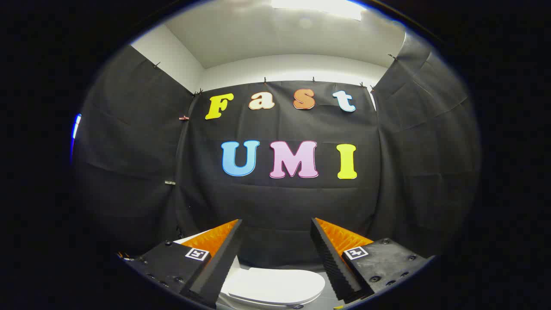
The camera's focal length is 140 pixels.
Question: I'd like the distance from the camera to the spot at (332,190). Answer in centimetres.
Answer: ~96.1 centimetres

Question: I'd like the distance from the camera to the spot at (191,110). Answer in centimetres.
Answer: ~140.8 centimetres

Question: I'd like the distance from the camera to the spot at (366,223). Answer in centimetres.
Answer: ~85.6 centimetres

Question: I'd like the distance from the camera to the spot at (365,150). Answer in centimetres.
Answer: ~102.3 centimetres

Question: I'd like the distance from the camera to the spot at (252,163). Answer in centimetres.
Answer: ~109.0 centimetres

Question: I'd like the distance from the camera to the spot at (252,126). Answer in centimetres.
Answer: ~121.2 centimetres

